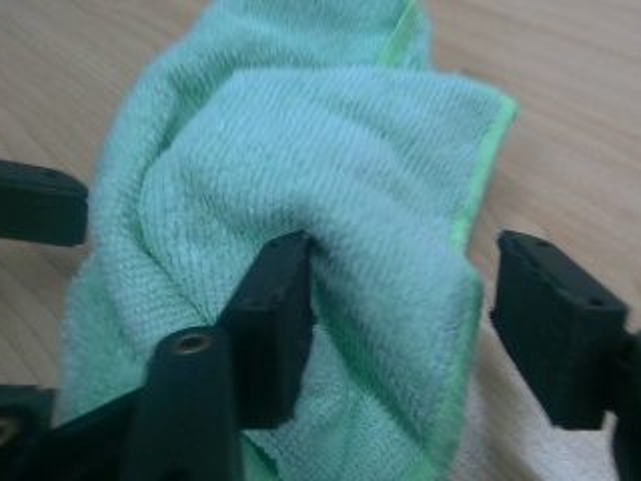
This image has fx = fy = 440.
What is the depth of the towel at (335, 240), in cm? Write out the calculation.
Actual size ~ 8.8 cm
Edge pixels: (92, 198), (467, 263)
Size in pixels = sqrt((467 - 92)**2 + (263 - 198)**2) = 381 px
Depth = focal length * actual size / size in pixels = 440 * 8.8 / 381 = 10.2 cm
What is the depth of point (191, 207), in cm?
9.6
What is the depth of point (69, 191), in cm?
12.3
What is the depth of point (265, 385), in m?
0.068
